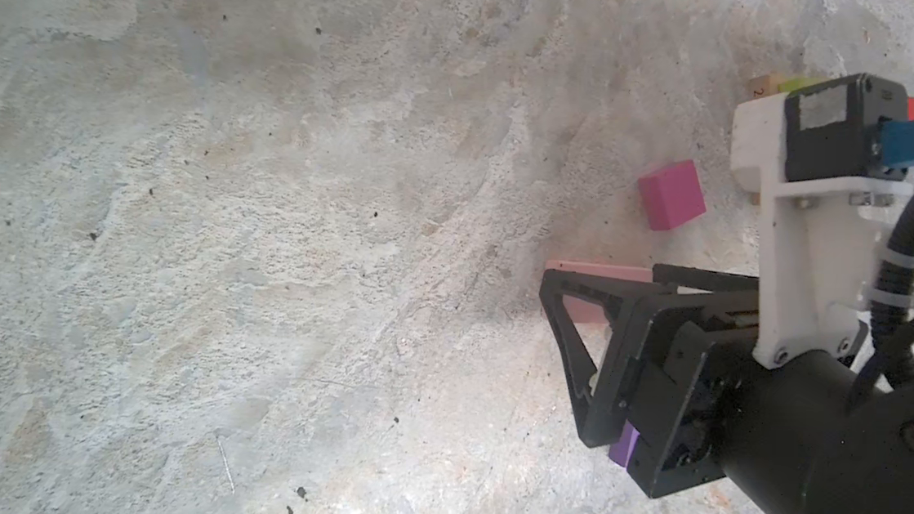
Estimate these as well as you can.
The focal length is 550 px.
[request] Would a 68 millimeters slot accommodate the pink block seen at (671, 189) widthwise? Return a boolean.
[reply] true
[request] What depth would a depth sensor at the camera report for the pink block seen at (671, 189)? Reply in plain English.
[reply] Maybe 304 millimeters.
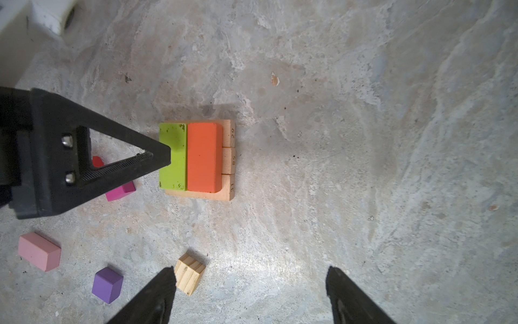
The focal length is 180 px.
[request] Would a 65 millimeters slot accommodate the orange block seen at (204, 133) widthwise? Return a boolean.
[reply] true
[request] What depth would a depth sensor at the camera report for the small tan cube seen at (189, 269)? Reply in plain English.
[reply] Maybe 199 millimeters.
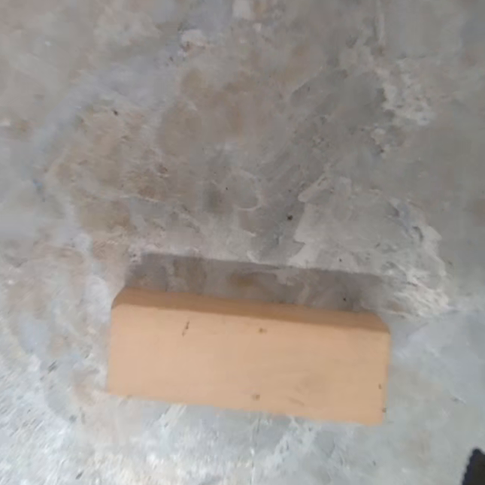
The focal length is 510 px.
[request] What depth would a depth sensor at the camera report for the tan block seen at (245, 356)? Reply in plain English.
[reply] Maybe 136 millimeters.
